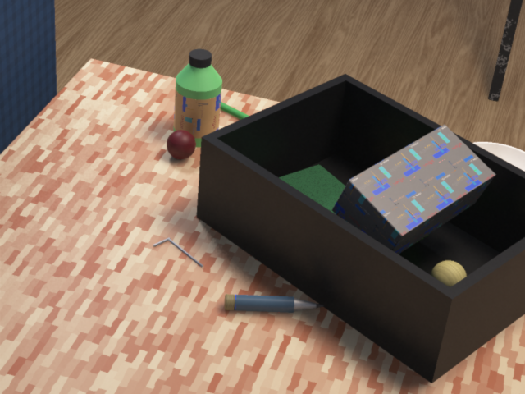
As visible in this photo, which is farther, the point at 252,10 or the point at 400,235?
the point at 252,10

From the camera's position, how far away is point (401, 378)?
1206 mm

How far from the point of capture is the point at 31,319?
1232 mm

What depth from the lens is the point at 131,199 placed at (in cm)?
142.9

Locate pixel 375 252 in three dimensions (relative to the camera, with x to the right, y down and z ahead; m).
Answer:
(0.120, 0.059, 1.193)

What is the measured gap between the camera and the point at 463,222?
1.424 metres

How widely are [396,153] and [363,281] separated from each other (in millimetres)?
168

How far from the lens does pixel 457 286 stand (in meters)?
1.151

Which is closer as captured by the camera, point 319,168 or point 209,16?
point 319,168

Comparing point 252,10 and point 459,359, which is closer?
point 459,359

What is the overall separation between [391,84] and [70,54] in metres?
0.970

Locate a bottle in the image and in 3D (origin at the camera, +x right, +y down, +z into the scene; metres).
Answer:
[198, 96], at (-0.086, -0.134, 1.493)

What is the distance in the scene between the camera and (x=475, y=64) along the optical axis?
3.520m

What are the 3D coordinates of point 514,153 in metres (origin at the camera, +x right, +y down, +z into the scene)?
(0.347, -0.060, 1.537)

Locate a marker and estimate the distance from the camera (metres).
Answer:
(267, 303), 1.264 metres

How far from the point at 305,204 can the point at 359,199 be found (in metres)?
0.061

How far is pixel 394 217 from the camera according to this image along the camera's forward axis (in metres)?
1.239

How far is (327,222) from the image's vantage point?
123.1 cm

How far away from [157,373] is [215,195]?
26.7 cm
